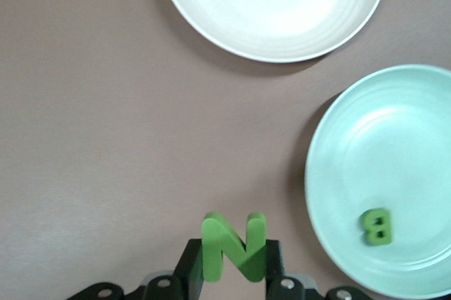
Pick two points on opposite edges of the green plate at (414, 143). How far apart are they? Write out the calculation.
True span: about 19.7 cm
Opposite edges: (412, 65), (412, 298)
Span in pixels = 298 - 65 = 233 px
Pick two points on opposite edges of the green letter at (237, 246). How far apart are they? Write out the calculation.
True span: about 2.9 cm
Opposite edges: (202, 246), (264, 247)
Span in pixels = sqrt((264 - 202)^2 + (247 - 246)^2) = 62 px
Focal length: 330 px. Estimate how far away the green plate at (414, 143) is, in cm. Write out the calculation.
Depth = focal length * true span / span in pixels = 330 * 19.7 / 233 = 27.9 cm
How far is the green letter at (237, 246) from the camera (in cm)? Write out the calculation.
Depth = focal length * true span / span in pixels = 330 * 2.9 / 62 = 15.4 cm
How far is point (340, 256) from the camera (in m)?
0.268
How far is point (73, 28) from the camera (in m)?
0.274
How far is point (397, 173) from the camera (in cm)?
29.6
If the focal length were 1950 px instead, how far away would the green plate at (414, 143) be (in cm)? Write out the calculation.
Depth = focal length * true span / span in pixels = 1950 * 19.7 / 233 = 164.9 cm
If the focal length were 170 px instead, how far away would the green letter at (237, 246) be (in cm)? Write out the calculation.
Depth = focal length * true span / span in pixels = 170 * 2.9 / 62 = 8.0 cm
